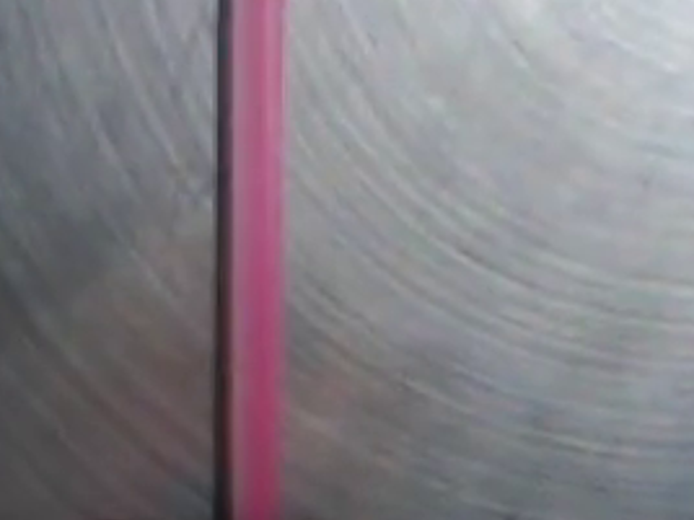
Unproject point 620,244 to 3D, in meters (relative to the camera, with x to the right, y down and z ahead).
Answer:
(0.023, -0.001, 0.110)

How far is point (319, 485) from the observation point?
111mm

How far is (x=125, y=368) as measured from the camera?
4.21 inches

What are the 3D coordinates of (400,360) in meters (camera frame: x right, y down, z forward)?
(0.005, 0.009, 0.109)

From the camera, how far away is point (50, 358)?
10.5 cm

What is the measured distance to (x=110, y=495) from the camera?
0.357 feet

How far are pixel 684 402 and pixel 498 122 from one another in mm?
30

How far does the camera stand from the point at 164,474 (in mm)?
109

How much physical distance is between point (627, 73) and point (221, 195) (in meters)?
0.04

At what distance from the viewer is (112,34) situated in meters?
0.10

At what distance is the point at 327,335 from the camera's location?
10.8 cm

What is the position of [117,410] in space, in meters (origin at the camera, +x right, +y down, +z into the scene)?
(-0.020, 0.013, 0.107)

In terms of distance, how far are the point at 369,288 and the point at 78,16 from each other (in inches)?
1.28

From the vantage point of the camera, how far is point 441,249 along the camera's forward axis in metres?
0.11

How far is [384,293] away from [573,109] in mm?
22

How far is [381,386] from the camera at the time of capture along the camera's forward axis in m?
0.11
